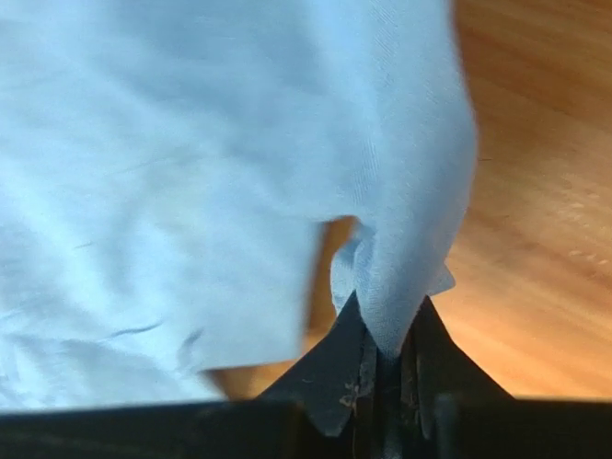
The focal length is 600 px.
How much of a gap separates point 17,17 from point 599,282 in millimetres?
209

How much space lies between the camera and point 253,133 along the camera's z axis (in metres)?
0.194

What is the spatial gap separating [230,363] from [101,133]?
113 millimetres

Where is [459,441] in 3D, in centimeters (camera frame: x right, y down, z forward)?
(0.9, 1.2, 3.3)

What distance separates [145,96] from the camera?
0.204 metres

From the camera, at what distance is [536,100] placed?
152mm

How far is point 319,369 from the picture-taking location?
0.095 m

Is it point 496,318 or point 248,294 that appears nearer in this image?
point 496,318

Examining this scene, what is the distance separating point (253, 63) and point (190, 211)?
0.067 metres

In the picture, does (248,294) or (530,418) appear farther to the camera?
(248,294)

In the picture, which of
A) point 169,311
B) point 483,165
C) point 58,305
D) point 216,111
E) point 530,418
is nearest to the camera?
point 530,418

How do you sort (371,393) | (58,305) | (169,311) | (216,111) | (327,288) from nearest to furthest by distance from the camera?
(371,393), (216,111), (327,288), (169,311), (58,305)

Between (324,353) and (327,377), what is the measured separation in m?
0.011

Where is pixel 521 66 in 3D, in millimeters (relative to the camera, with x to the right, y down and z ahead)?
(56, -42, 148)

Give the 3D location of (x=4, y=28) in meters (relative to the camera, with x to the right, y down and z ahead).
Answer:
(-0.100, -0.068, 0.217)

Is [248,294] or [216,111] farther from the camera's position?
[248,294]

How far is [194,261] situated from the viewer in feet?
0.788

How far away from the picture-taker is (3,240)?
286 mm

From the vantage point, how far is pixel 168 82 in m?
0.197

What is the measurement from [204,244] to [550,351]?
0.441 ft

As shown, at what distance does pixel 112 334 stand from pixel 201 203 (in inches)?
4.45

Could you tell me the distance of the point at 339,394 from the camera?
8.4cm

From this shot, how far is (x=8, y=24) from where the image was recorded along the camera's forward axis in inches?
8.45
